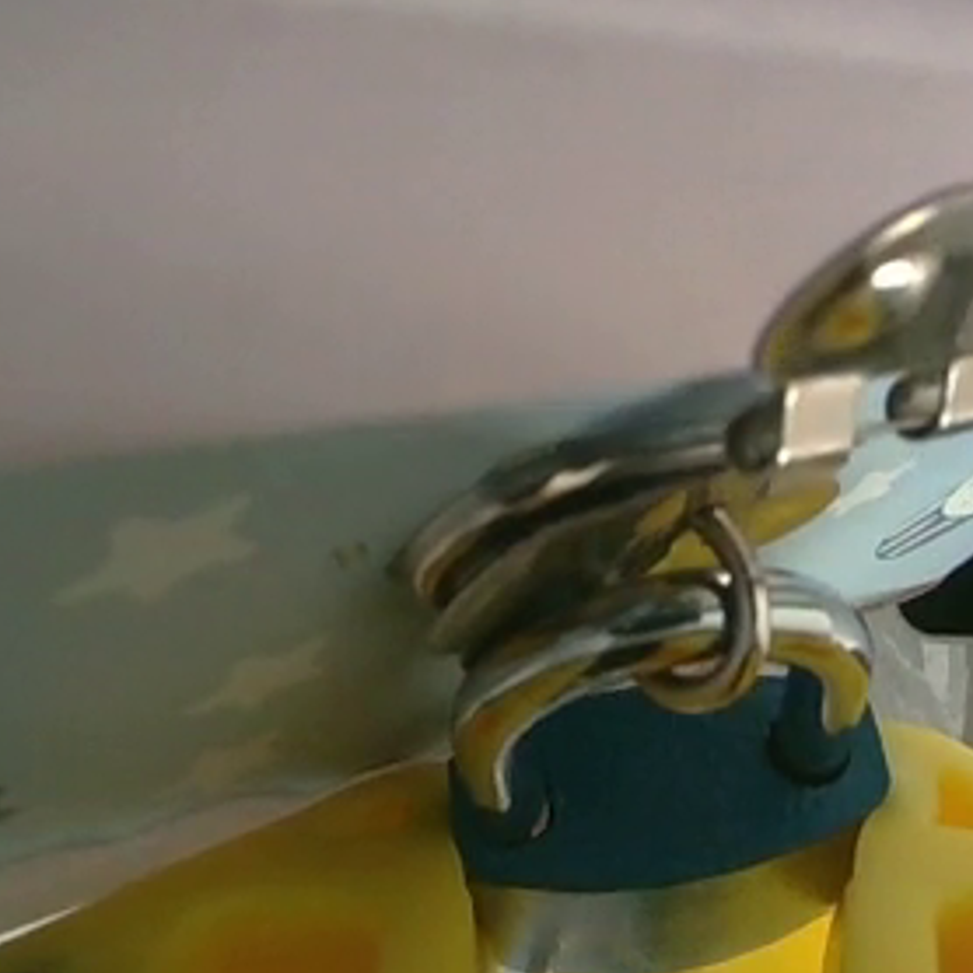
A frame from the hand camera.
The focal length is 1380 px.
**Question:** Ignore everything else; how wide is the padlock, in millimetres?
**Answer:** ~24 mm.

